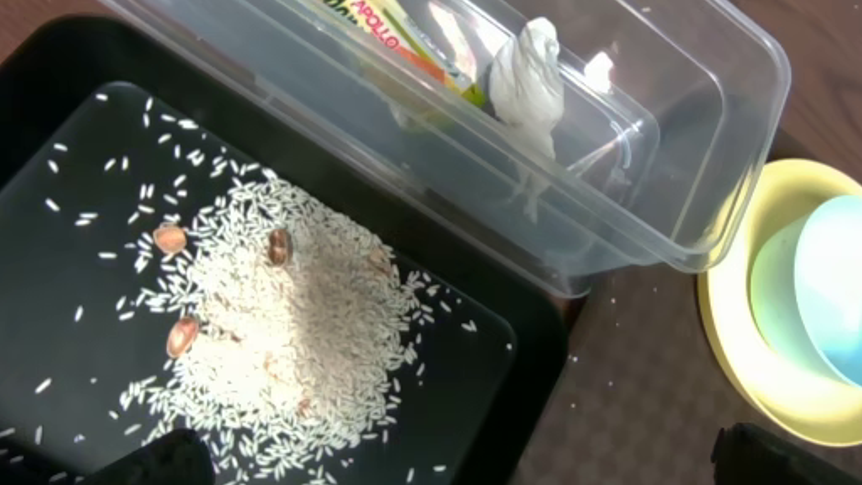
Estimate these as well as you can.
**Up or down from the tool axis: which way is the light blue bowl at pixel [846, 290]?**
Down.

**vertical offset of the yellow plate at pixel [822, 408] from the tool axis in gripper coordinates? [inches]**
Down by 6.6 in.

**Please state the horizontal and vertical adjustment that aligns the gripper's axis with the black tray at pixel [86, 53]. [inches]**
Left by 6.9 in, then up by 2.0 in.

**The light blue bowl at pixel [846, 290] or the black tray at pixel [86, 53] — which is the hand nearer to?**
The black tray.

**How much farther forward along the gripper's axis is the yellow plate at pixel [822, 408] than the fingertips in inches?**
About 8.3 in.

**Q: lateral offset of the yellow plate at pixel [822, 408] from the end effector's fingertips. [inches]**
Right by 9.4 in.

